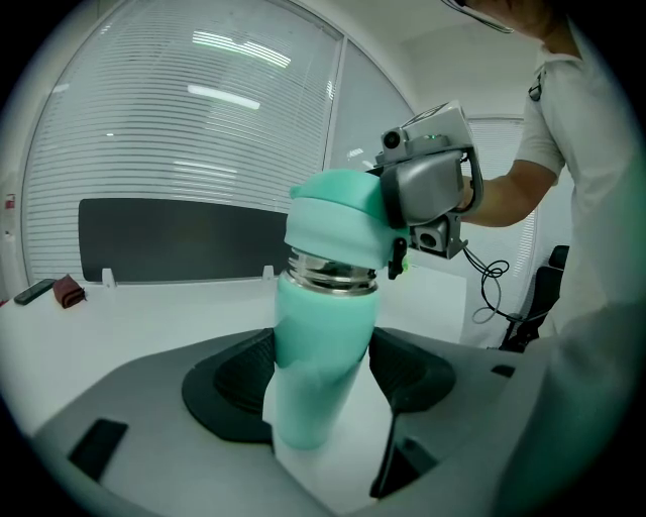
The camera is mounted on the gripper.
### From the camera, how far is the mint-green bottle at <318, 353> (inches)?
2.6 in

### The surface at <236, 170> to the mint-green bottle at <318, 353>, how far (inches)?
22.9 in

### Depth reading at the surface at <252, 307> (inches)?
14.3 in

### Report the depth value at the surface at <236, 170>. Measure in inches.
17.3 in

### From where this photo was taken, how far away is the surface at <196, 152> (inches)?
13.5 in

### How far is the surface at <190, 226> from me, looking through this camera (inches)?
14.5 in

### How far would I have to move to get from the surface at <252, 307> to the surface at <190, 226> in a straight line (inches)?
12.2 in

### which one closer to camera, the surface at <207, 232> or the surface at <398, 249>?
the surface at <398, 249>

